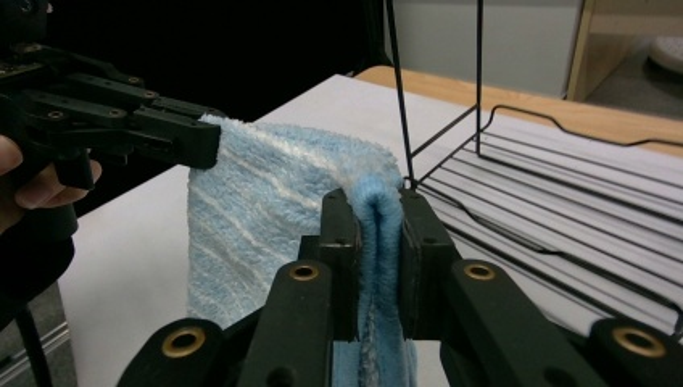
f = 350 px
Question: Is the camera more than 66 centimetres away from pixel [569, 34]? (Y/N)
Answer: Y

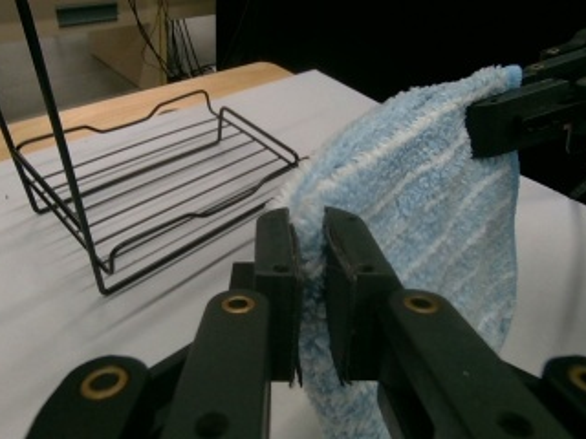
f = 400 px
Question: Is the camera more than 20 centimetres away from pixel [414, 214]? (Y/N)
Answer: N

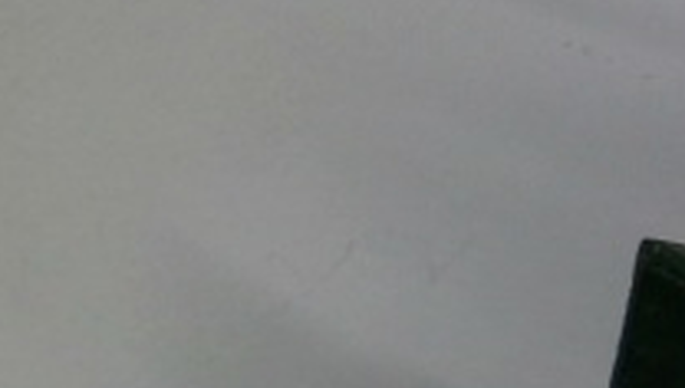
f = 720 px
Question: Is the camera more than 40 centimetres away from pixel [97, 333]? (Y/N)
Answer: N

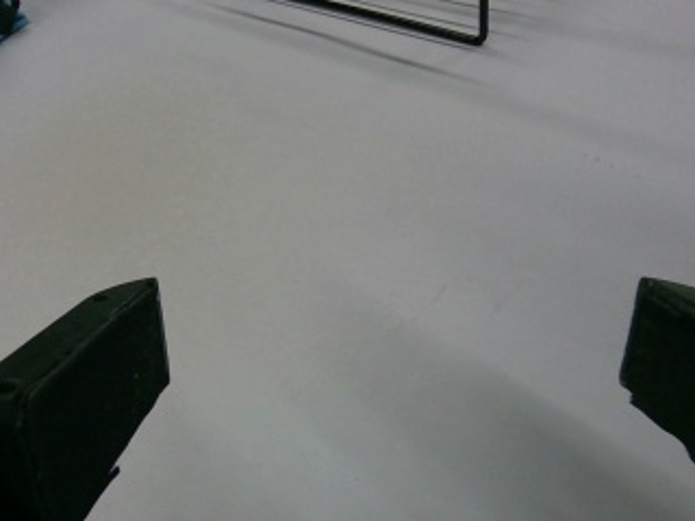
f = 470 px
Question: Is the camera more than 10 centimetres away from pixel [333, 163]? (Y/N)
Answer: Y

